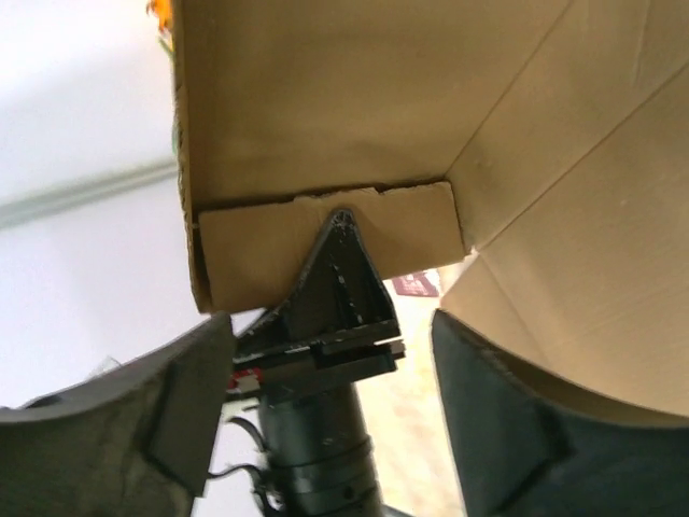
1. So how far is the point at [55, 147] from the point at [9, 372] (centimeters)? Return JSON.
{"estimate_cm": 34.5}
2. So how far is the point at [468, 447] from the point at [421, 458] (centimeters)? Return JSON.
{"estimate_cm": 44.9}
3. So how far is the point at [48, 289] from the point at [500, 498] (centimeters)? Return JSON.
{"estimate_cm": 78.3}
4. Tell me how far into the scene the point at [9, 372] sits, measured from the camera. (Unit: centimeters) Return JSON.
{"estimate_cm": 62.8}
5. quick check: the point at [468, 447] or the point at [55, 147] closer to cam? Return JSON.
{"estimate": "point at [468, 447]"}
